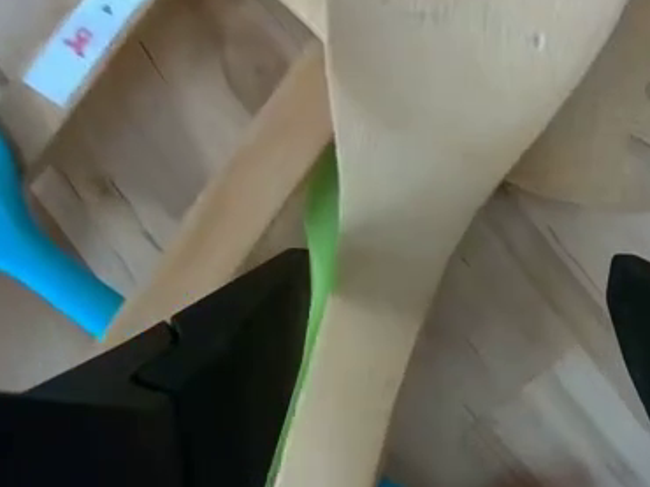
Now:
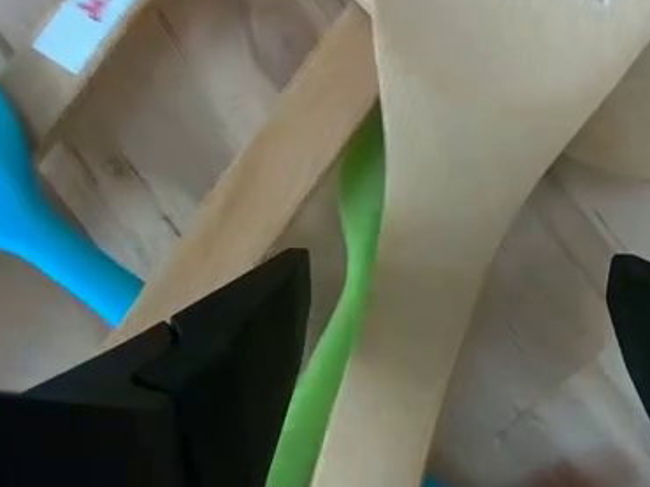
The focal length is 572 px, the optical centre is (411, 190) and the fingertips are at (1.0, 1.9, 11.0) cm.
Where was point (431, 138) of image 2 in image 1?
[381, 171]
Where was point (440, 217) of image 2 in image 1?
[390, 240]
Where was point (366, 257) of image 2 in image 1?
[327, 271]
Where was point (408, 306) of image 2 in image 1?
[362, 320]
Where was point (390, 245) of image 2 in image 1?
[346, 262]
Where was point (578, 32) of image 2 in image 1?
[516, 73]
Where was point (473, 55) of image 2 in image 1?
[419, 94]
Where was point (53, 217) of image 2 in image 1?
[41, 237]
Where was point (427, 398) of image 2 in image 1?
[382, 402]
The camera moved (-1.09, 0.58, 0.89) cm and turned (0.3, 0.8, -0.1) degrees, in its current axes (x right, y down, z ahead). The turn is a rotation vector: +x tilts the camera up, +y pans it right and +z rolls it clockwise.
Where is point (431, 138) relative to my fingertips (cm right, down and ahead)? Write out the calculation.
Match in image 1: (381, 171)
Lens distortion: small
With the camera's turn undone = (381, 171) rotated by (-0.3, -0.8, 0.1) degrees = (373, 174)
Shift in x = 373 - 431 = -58 px
Pixels from centre = 373 - 411 = -38 px
Depth = (focal length * move right - pixels from centre * move ahead) / shift = (572 * (-1.09) - (-38) * 0.89) / (-58) = (-623.48 - (-33.82)) / (-58) = -589.66 / (-58) = 10.2 cm
Right of the camera = (x - centre x) * depth / focal length = (431 - 411) * 10.2 / 572 = 0.4 cm
Down from the camera = (y - centre y) * depth / focal length = (138 - 190) * 10.2 / 572 = -0.9 cm
From the fingertips = (right, down, depth) - fingertips = (0.4, -0.9, 10.2) - (1.0, 1.9, 11.0) = (-0.6, -2.8, -0.8) cm
Is that point where the fingertips would close? no
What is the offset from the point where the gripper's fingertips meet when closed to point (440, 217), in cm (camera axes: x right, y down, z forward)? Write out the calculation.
Match in image 1: (390, 240)
Lens distortion: small
With the camera's turn undone = (390, 240) rotated by (-0.3, -0.8, 0.1) degrees = (382, 243)
Shift in x = 382 - 440 = -58 px
Pixels from centre = 382 - 411 = -29 px
Depth = (focal length * move right - pixels from centre * move ahead) / shift = (572 * (-1.09) - (-29) * 0.89) / (-58) = (-623.48 - (-25.81)) / (-58) = -597.67 / (-58) = 10.3 cm
Right of the camera = (x - centre x) * depth / focal length = (440 - 411) * 10.3 / 572 = 0.5 cm
Down from the camera = (y - centre y) * depth / focal length = (217 - 190) * 10.3 / 572 = 0.5 cm
From the fingertips = (right, down, depth) - fingertips = (0.5, 0.5, 10.3) - (1.0, 1.9, 11.0) = (-0.5, -1.4, -0.7) cm
Is that point where the fingertips would close? maybe
